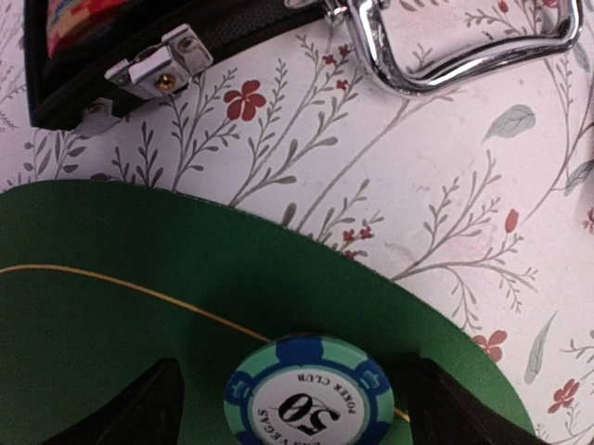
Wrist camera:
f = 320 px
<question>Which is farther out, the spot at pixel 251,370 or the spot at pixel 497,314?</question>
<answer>the spot at pixel 497,314</answer>
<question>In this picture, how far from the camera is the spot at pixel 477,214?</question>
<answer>around 9.3 cm</answer>
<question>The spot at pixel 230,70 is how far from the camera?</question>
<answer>around 9.7 cm</answer>
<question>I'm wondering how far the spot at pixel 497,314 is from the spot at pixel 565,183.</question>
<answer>around 5.7 cm</answer>
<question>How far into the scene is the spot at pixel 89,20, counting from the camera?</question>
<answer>around 5.7 cm</answer>
